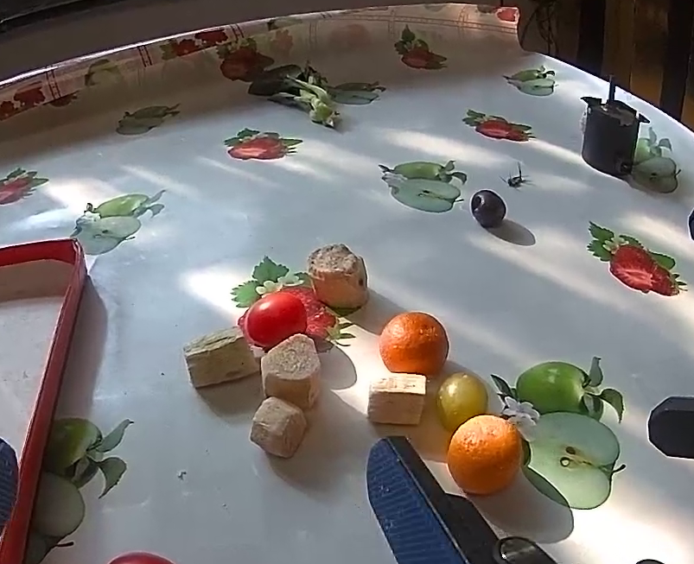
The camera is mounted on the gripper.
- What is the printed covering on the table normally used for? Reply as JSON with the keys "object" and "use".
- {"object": "tablecloth", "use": "covering and protecting a table"}
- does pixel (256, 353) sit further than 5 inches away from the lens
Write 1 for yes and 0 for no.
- 1
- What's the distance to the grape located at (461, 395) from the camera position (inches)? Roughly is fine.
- Approx. 10 inches
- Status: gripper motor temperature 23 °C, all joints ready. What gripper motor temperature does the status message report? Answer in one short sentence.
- The gripper motor temperature is 23 °C.
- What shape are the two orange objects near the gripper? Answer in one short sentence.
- They are round, like balls.
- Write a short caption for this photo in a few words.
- Small objects on a sunlit, patterned table
